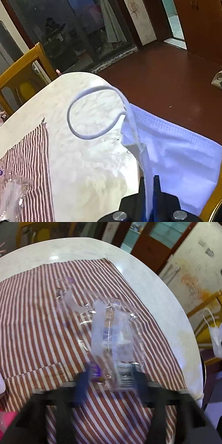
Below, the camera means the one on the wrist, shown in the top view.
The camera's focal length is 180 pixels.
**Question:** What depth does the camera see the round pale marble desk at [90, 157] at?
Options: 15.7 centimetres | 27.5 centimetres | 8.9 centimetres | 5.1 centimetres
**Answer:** 27.5 centimetres

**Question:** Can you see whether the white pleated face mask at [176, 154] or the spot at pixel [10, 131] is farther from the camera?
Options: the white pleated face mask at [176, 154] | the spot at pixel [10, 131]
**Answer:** the spot at pixel [10, 131]

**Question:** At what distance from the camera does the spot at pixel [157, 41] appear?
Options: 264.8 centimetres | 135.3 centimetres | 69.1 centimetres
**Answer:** 264.8 centimetres

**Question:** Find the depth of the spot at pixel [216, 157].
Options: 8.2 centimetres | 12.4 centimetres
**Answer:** 12.4 centimetres

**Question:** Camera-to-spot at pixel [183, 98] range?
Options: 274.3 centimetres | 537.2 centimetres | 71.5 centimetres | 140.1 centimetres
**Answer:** 140.1 centimetres

